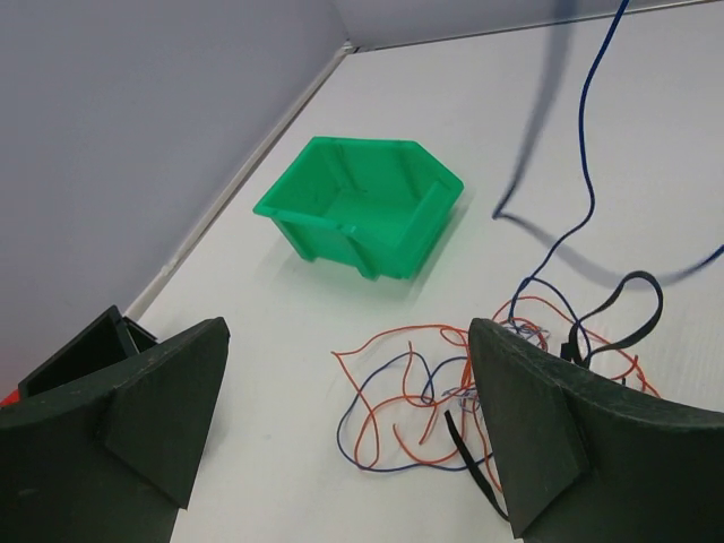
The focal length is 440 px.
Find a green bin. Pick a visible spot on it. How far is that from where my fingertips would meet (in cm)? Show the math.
Where the fingertips would meet: at (347, 326), depth ≈ 14.9 cm
Green bin: at (365, 204), depth ≈ 52.2 cm
Forward = object depth − fingertip depth = 52.2 − 14.9 = 37.3 cm
Right of the fingertips ≈ 0.7 cm
Down from the fingertips ≈ -10.3 cm
Straight-line distance = √(forward² + right² + down²) = √(37.3² + 0.7² + (-10.3)²) = 38.7 cm
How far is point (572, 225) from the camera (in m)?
0.39
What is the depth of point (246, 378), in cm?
43.8
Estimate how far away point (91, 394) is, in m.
0.08
